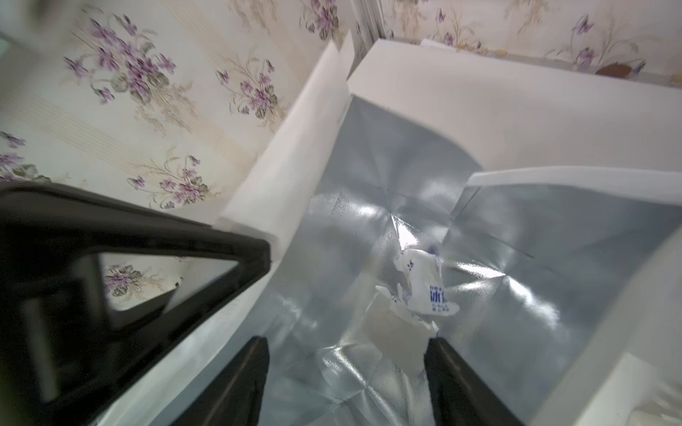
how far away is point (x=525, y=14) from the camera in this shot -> 394 millimetres
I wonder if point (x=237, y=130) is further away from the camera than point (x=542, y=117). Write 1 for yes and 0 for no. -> 1
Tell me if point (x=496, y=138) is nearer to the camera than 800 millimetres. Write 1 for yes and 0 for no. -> 1
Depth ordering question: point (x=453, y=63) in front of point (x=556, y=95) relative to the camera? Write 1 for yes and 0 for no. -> 0
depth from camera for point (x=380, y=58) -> 561 millimetres
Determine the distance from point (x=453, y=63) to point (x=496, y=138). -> 186 millimetres
